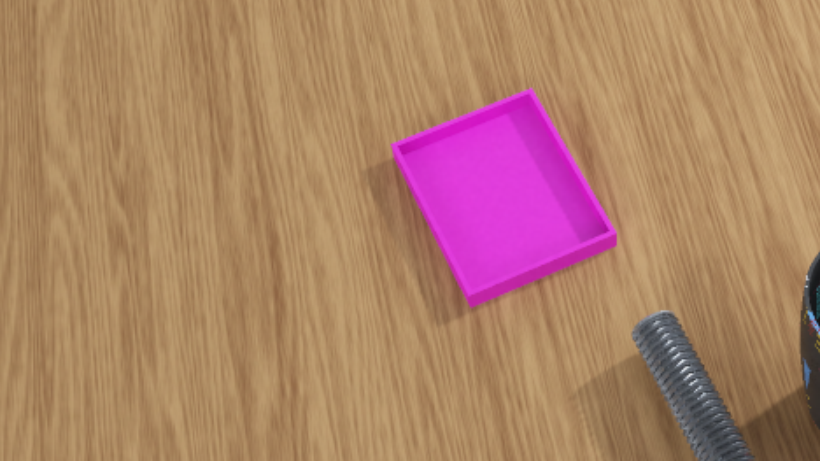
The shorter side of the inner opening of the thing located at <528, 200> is 62 mm.
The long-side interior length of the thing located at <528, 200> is 79 mm.
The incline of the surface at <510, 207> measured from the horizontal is 0°.
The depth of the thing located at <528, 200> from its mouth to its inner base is 8 mm.
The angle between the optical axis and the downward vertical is 32°.
